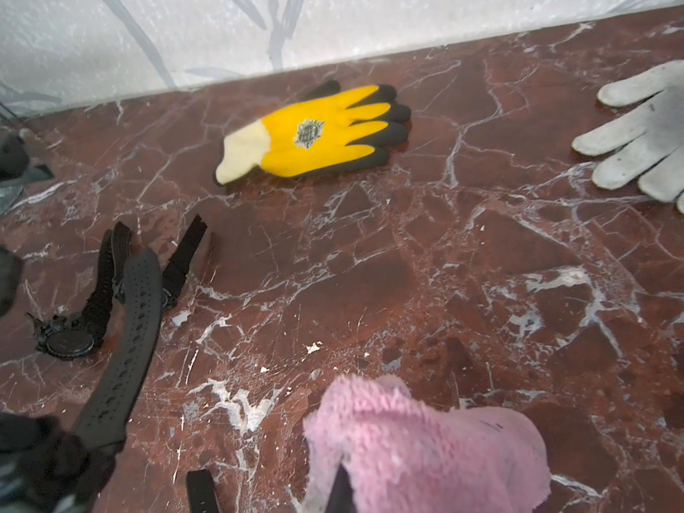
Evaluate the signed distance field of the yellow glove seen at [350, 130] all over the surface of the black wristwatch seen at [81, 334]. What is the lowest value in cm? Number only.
13
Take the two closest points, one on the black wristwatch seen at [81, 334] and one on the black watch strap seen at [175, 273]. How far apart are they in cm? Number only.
7
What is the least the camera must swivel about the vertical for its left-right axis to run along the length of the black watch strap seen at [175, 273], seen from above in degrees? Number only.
78
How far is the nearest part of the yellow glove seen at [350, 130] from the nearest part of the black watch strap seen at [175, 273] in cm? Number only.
5
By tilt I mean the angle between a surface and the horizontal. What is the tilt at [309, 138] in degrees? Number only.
4
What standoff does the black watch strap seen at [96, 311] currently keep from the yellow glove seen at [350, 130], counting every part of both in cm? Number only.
14
